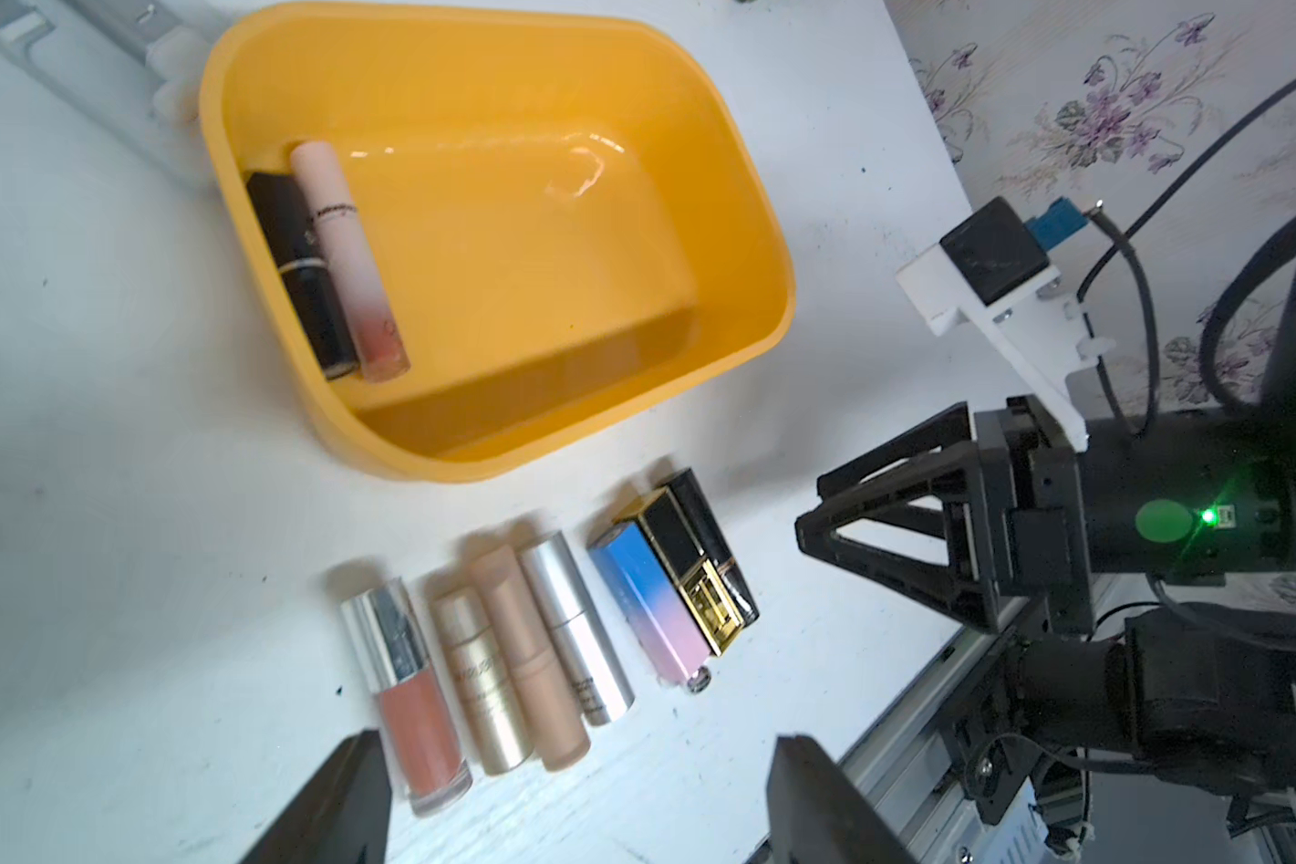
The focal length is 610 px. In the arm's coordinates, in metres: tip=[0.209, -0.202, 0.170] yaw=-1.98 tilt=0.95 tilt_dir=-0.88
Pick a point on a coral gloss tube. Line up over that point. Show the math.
Coral gloss tube: at (414, 716)
Where the gripper would land: (373, 707)
Gap right in the image ≈ 0.012 m
Gap up in the image ≈ -0.003 m
Image right, in the arm's axes = (cos(yaw), sin(yaw)) = (cos(-1.98), sin(-1.98)) = (-0.398, -0.917)
Image up, in the arm's axes = (-sin(yaw), cos(yaw)) = (0.917, -0.398)
Move = gap right × image right + gap up × image up = 0.012 × (-0.398, -0.917) + (-0.003) × (0.917, -0.398) = (-0.008, -0.010) m
Goal = tip + move = (0.209, -0.202) + (-0.008, -0.010) = (0.201, -0.212) m
Length of the move = √((-0.008)² + (-0.010)²) = 0.013 m
Lined up before the move (within 0.02 m)? 0.013 < 0.02, so yes
